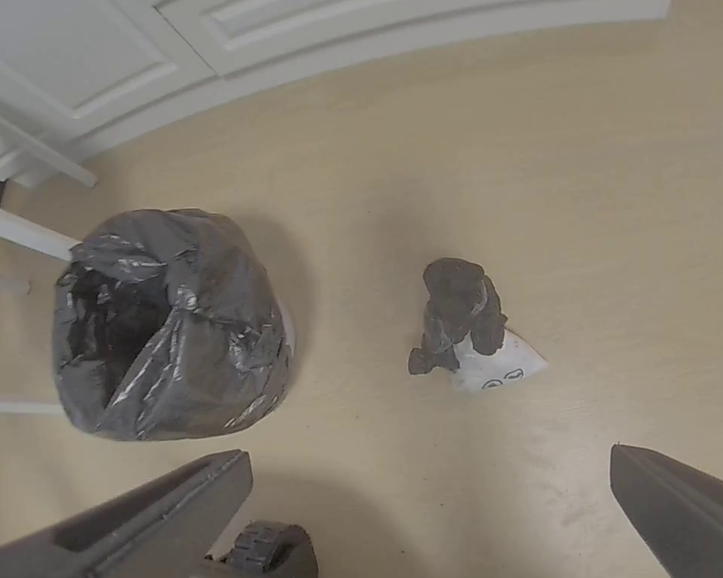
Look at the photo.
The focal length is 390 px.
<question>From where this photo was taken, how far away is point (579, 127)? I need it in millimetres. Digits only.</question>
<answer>482</answer>
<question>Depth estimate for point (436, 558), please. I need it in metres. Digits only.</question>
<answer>0.438</answer>
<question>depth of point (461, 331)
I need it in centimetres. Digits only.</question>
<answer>36.0</answer>
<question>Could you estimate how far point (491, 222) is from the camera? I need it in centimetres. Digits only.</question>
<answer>50.1</answer>
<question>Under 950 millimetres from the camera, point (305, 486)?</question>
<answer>Yes.</answer>
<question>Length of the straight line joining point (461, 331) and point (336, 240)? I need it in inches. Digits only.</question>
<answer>10.9</answer>
